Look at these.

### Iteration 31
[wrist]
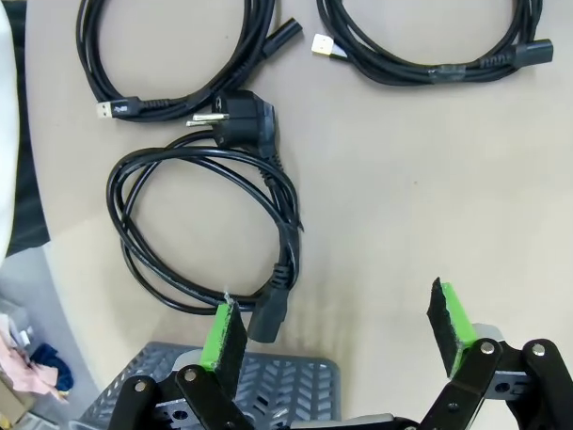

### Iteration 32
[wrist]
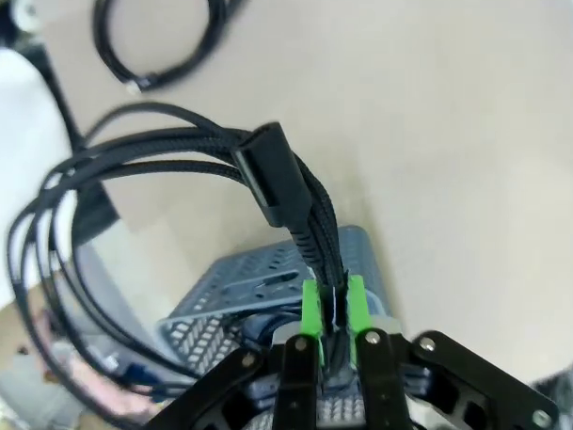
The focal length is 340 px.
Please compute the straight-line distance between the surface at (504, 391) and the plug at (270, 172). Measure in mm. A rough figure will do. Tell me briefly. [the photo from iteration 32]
About 96 mm apart.
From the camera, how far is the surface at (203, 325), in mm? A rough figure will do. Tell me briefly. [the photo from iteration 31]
It's roughly 295 mm from the lens.
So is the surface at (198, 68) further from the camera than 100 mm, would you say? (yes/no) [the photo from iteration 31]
Yes
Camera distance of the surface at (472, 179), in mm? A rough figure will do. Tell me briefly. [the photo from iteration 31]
219 mm from the camera.
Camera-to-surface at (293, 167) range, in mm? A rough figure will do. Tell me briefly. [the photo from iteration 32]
Close to 109 mm.
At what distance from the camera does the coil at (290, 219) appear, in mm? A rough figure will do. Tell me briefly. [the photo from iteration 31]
Estimated at 231 mm.
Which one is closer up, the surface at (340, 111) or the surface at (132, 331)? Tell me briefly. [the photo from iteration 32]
That would be the surface at (340, 111).
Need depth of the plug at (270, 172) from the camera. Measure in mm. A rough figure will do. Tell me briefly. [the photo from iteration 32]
Looks like 104 mm.
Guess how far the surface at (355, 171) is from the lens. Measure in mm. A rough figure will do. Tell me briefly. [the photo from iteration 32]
The depth is 337 mm.
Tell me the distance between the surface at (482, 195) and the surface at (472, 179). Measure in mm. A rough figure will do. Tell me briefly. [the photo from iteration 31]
My estimate is 15 mm.
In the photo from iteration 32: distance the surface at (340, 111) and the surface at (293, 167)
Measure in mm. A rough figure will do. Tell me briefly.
I get 228 mm.
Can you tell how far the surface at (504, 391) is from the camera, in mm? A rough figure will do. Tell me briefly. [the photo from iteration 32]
72 mm.
